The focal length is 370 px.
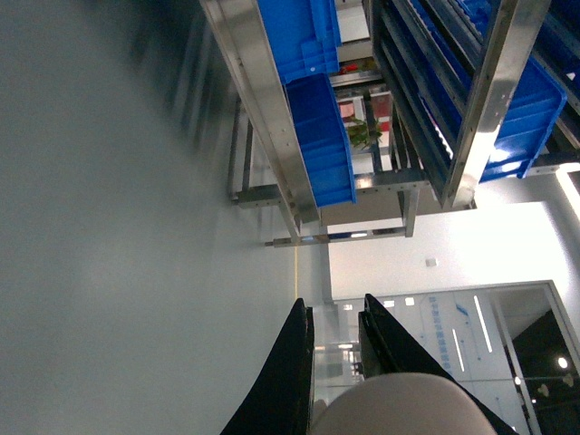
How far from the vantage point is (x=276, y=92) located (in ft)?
2.848

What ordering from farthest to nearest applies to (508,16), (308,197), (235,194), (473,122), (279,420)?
(235,194)
(308,197)
(473,122)
(508,16)
(279,420)

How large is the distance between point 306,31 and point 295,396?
0.862m

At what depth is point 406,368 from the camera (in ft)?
0.229

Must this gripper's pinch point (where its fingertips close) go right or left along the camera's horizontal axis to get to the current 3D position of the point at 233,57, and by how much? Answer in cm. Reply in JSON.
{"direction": "left", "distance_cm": 14.8}

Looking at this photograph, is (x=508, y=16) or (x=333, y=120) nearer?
(x=508, y=16)

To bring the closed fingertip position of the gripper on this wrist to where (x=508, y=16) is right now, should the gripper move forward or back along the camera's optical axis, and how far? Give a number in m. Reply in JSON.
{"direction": "forward", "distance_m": 0.596}

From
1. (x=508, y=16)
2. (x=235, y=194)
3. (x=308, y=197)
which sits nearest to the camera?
(x=508, y=16)

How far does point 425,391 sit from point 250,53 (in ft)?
2.703

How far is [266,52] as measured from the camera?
0.774 m

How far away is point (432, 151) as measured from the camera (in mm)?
1418

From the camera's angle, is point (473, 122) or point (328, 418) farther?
point (473, 122)

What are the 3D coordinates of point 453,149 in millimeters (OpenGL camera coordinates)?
(500, 250, -1166)

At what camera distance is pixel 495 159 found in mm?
1131

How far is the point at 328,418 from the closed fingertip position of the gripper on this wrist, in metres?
0.037

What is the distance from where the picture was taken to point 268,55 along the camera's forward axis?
0.779m

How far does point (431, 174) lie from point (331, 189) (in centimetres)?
43.1

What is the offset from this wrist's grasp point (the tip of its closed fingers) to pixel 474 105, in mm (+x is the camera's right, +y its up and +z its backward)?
(429, 325, -798)

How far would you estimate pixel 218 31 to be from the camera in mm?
723

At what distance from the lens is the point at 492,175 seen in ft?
3.919

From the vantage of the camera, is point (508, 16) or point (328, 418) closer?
point (328, 418)

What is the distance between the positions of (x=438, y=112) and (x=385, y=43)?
26.58 inches

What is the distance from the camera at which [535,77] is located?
100.7 cm

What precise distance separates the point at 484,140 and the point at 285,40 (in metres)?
0.609

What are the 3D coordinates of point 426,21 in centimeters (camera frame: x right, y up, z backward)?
(46.6, 75.1, -131.4)

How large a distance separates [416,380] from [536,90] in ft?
3.837

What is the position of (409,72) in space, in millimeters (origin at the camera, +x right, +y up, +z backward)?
(484, 674, -1582)
